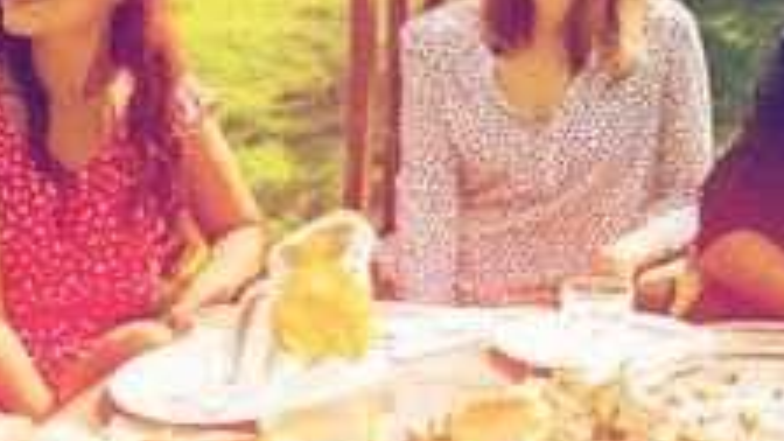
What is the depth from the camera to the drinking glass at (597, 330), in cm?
262.5
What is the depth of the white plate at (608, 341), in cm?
266.2
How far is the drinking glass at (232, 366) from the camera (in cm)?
259.4
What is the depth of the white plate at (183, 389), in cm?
251.2
